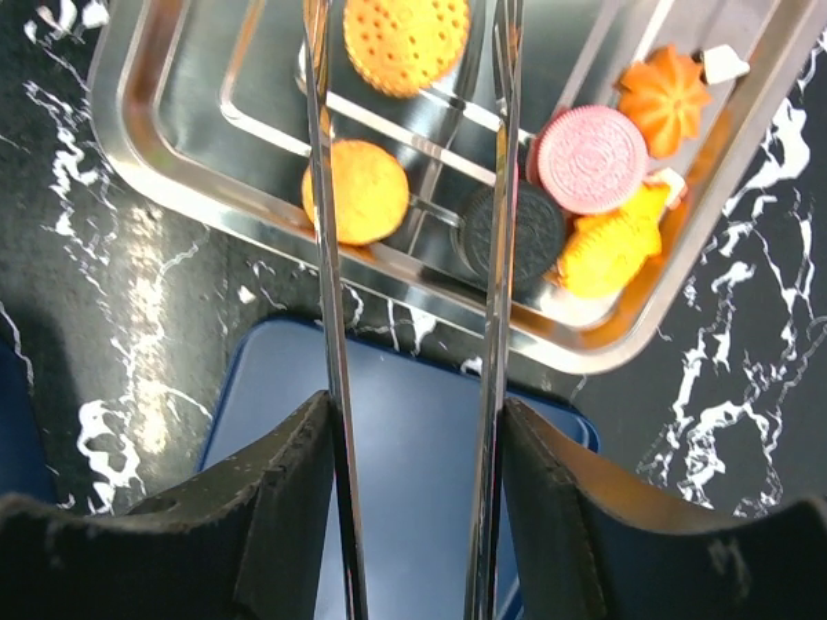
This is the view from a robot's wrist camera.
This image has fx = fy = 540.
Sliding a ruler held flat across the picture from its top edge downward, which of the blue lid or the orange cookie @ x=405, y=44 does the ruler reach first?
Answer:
The orange cookie
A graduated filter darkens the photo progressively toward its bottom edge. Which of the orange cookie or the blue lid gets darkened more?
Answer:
The blue lid
